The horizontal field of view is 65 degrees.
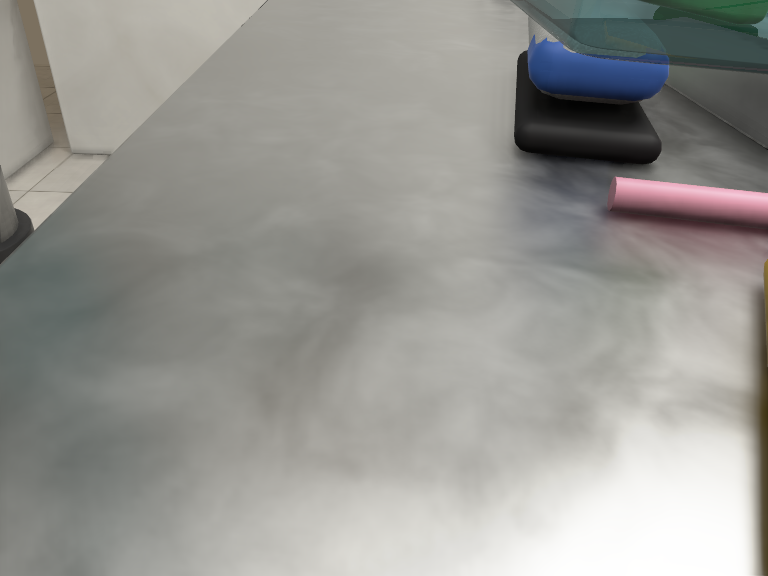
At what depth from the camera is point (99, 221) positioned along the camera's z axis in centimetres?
31.8

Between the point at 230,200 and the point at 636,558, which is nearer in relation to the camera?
the point at 636,558

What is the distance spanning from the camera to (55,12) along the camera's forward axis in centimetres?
221.8

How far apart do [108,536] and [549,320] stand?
181 millimetres

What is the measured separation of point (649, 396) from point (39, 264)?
26.7cm

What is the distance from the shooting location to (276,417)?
20.5 centimetres

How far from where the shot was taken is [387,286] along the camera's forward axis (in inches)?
10.87

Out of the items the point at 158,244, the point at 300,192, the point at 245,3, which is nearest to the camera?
the point at 158,244

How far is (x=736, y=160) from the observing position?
0.436 m

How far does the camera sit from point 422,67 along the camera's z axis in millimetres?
637

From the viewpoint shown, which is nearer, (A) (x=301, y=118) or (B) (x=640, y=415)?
(B) (x=640, y=415)

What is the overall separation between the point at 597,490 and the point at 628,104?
0.370 m

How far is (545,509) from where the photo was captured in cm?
17.8

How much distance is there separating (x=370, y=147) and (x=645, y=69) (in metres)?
0.189

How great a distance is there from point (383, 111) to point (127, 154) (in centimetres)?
20.5

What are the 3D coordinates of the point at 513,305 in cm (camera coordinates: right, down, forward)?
(5.7, 0.8, 26.7)

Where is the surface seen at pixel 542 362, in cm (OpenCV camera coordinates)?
(6.1, 2.9, 23.5)

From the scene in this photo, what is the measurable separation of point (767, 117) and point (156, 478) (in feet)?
1.586

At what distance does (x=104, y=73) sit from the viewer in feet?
7.667

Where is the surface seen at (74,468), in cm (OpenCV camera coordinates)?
(-9.4, 5.5, 18.3)

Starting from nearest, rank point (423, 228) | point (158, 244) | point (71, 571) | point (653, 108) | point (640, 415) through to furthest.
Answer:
point (71, 571)
point (640, 415)
point (158, 244)
point (423, 228)
point (653, 108)

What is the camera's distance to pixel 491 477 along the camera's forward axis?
0.187 meters

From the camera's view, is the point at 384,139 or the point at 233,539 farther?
the point at 384,139
